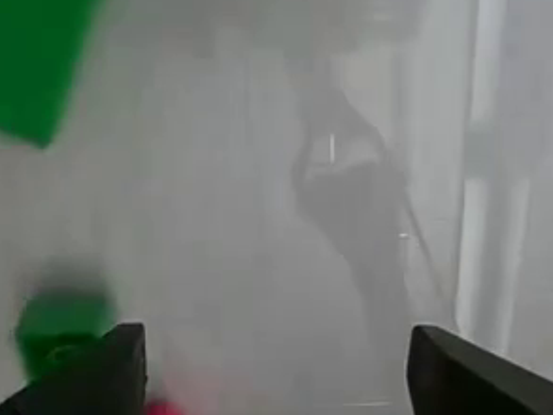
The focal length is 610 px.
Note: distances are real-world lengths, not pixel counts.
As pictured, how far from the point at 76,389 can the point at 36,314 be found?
160 mm

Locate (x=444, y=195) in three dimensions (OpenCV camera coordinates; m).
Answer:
(0.056, -0.004, 0.212)

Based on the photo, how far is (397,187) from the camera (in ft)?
0.691

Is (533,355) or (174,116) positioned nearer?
(174,116)

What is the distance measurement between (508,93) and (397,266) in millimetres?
69

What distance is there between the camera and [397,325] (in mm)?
237

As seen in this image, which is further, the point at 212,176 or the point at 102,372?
the point at 212,176

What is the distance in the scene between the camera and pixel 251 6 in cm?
18.3

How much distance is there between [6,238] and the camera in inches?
8.49

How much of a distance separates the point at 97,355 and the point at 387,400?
194 mm

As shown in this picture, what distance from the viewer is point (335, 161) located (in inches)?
8.10

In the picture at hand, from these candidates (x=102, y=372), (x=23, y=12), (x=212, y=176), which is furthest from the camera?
(x=212, y=176)

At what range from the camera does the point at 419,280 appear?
0.228 m

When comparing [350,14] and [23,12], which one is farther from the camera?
[350,14]

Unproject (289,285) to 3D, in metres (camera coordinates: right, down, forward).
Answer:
(0.004, 0.029, 0.228)

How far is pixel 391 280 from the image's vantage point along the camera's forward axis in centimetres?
22.8

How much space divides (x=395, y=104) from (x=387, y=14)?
2.8 cm

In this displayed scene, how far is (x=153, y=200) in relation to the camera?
0.690ft

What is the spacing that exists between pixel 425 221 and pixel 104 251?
0.114 m

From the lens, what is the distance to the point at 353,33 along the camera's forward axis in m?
0.187

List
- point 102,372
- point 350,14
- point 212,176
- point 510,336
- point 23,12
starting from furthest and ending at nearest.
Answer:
point 510,336 > point 212,176 > point 350,14 > point 23,12 > point 102,372

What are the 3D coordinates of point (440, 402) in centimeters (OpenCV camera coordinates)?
(2.6, 3.1, 9.6)

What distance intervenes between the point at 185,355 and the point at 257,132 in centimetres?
9.8
